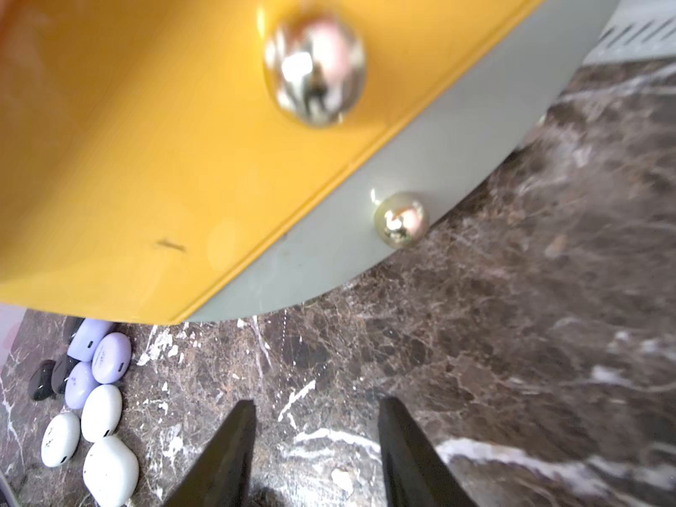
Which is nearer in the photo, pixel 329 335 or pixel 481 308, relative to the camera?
pixel 481 308

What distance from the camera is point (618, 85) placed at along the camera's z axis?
0.162m

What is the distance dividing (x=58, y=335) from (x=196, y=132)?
0.549m

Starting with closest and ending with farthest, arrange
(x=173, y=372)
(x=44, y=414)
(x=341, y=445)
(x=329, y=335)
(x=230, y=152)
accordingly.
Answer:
(x=230, y=152)
(x=341, y=445)
(x=329, y=335)
(x=173, y=372)
(x=44, y=414)

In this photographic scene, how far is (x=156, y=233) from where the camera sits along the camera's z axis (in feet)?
0.252

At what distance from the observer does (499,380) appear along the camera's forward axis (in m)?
0.147

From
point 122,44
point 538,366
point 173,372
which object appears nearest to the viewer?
point 122,44

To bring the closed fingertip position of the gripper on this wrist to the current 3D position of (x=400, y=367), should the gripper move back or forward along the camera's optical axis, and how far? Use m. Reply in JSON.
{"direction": "forward", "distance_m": 0.074}

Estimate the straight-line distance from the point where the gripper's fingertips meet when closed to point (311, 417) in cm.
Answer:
10.2

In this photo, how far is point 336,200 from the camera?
0.102 m

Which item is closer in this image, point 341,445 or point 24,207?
point 24,207

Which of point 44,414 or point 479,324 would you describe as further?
point 44,414

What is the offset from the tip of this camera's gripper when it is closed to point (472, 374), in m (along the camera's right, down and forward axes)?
(0.076, 0.007, 0.058)

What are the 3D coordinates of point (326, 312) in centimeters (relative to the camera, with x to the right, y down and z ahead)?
(-0.9, 3.9, 20.0)

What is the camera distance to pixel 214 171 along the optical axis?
70mm

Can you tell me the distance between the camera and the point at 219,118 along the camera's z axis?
2.40 inches

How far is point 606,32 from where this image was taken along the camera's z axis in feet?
0.505

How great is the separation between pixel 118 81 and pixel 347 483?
195mm

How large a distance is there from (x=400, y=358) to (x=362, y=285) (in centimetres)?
4.8

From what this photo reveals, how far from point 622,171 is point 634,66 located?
5.7 cm

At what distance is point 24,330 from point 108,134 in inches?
27.35

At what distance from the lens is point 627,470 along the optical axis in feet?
0.398

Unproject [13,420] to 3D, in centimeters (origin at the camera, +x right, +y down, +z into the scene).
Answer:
(-50.1, 24.0, 39.2)

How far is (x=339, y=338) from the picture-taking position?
19.0 centimetres

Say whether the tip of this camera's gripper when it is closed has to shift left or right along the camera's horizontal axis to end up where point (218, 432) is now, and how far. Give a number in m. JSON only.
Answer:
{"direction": "left", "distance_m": 0.024}

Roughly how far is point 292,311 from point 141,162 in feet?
0.538

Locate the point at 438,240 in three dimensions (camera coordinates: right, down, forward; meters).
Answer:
(0.060, -0.008, 0.180)
